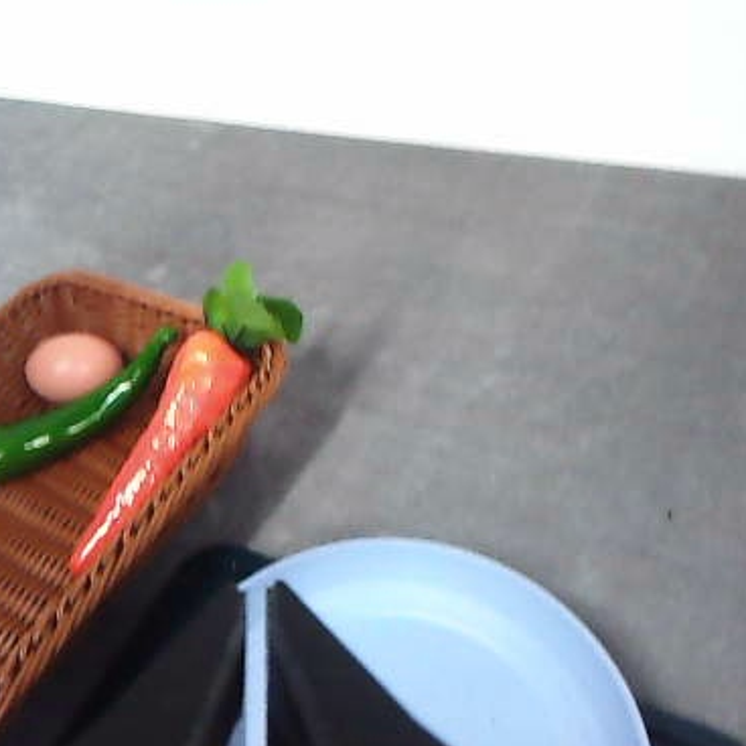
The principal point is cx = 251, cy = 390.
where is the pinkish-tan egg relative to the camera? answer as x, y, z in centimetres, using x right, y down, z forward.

(-10.4, -1.5, 52.4)

